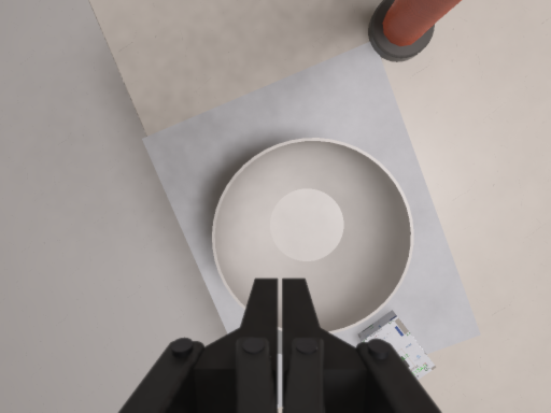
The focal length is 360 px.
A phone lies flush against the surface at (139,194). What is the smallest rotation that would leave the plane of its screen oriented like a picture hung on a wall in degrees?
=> 90°.
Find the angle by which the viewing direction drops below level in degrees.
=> 83°.
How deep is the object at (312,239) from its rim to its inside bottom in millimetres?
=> 109 mm.
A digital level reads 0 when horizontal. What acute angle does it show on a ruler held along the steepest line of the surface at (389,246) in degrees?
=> 65°.
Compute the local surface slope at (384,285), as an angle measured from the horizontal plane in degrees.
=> 79°.
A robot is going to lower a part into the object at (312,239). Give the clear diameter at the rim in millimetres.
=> 247 mm.
